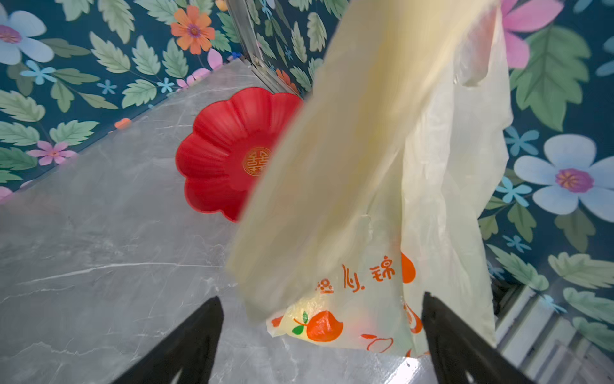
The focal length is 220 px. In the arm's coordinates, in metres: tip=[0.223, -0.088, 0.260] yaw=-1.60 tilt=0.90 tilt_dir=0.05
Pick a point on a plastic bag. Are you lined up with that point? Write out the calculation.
Plastic bag: pixel (349, 300)
Where the gripper would land, going straight down: (332, 298)
Error right in the picture ≈ 0.019 m
Error up in the picture ≈ -0.001 m
Picture right, in the arm's axes = (cos(yaw), sin(yaw)) = (cos(-1.60), sin(-1.60)) = (-0.029, -1.000)
Picture up, in the arm's axes = (-sin(yaw), cos(yaw)) = (1.000, -0.029)
Move = error right * picture right + error up * picture up = 0.019 * (-0.029, -1.000) + (-0.001) * (1.000, -0.029) = (-0.002, -0.019) m
Goal = tip + move = (0.223, -0.088) + (-0.002, -0.019) = (0.221, -0.107) m
Length of the move = sqrt((-0.002)^2 + (-0.019)^2) = 0.019 m
Lined up (within 0.02 m)? 0.019 < 0.02, so yes
